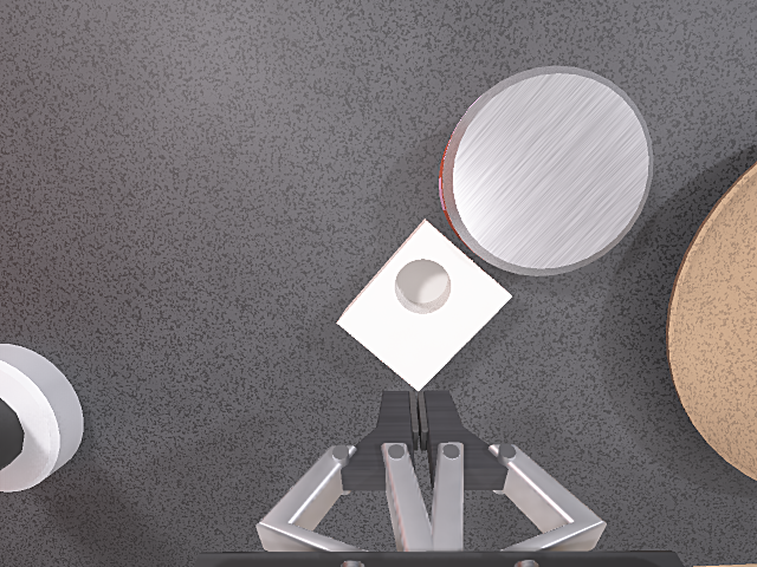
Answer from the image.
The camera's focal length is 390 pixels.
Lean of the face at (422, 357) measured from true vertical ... 90 degrees
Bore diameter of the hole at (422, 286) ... 1.0 inches
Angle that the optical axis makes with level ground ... 77 degrees
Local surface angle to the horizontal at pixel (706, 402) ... 25 degrees
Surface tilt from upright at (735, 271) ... 90 degrees
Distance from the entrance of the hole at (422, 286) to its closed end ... 0.8 inches
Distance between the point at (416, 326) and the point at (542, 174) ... 3.4 inches
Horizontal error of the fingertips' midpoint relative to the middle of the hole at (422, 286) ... 1.0 inches
